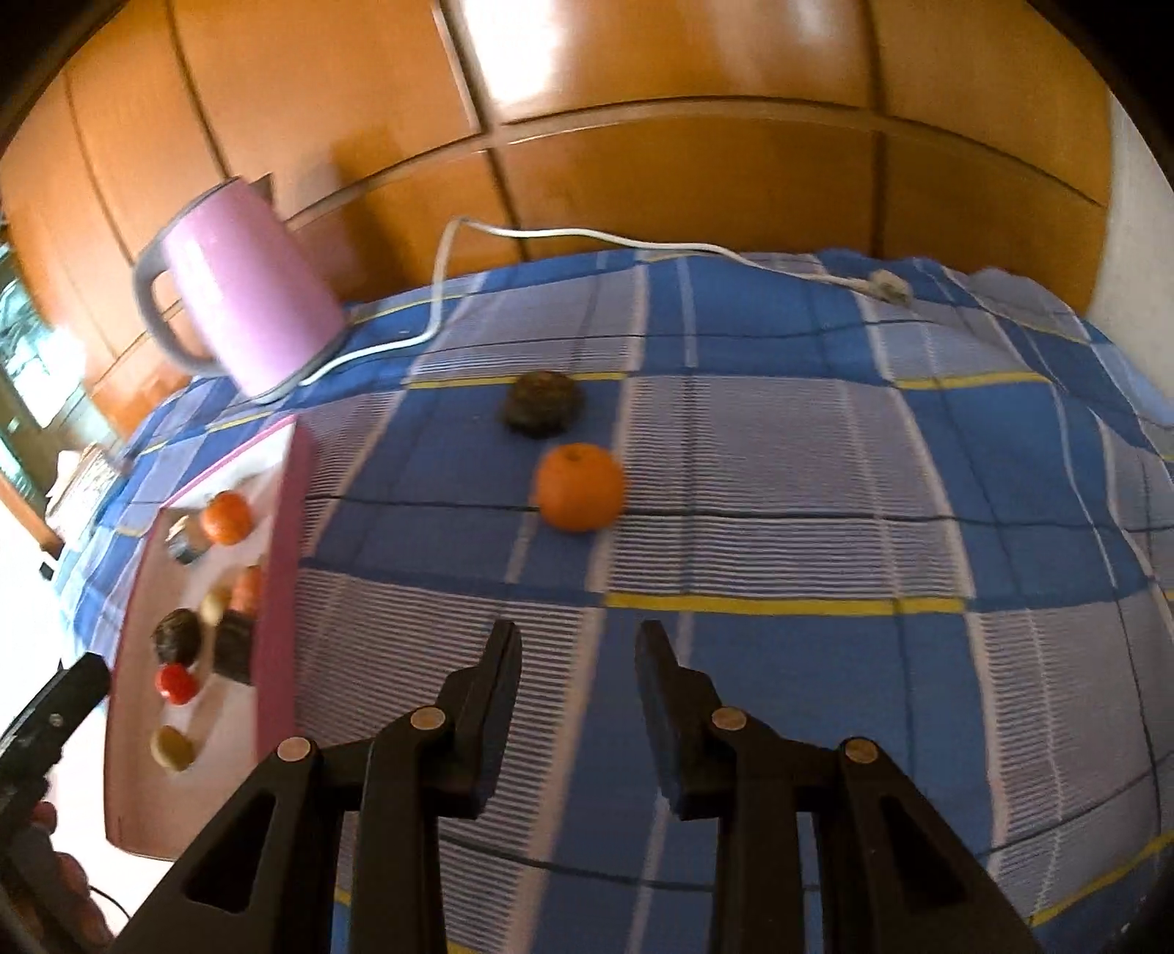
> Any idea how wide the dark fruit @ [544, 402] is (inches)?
1.7
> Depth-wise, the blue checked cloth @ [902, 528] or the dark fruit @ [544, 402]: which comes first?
blue checked cloth
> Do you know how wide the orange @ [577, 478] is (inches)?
1.6
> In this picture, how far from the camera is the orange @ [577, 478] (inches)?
7.5
